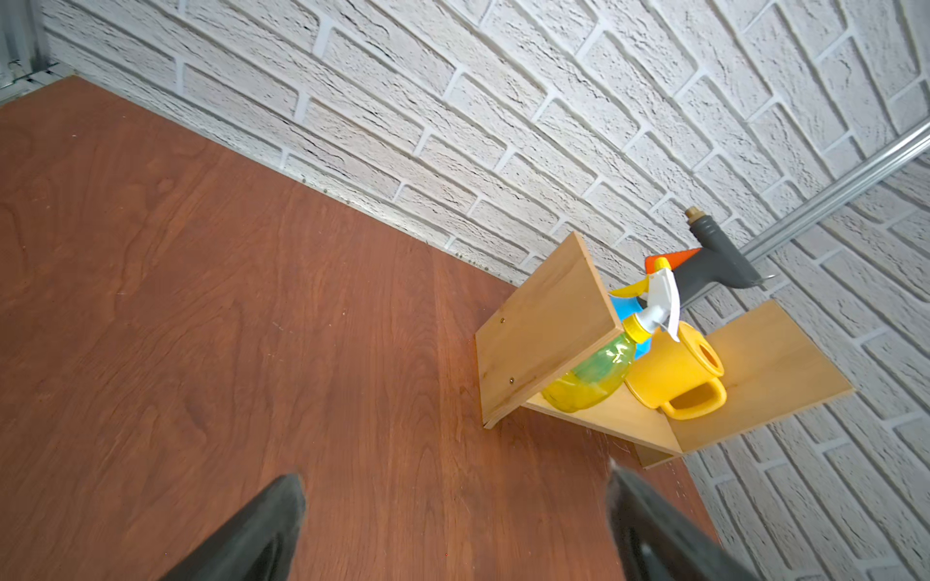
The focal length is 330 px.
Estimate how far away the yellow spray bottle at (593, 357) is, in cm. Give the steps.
Actual span ≈ 18.9 cm
Edge pixels: (545, 397), (677, 290)
Span in the image = sqrt((677 - 545)^2 + (397 - 290)^2) = 170 px
Depth = focal length * actual span / span in the image = 330 * 18.9 / 170 = 36.7 cm
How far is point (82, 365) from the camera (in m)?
0.257
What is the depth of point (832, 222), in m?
0.627
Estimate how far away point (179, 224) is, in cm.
36.9
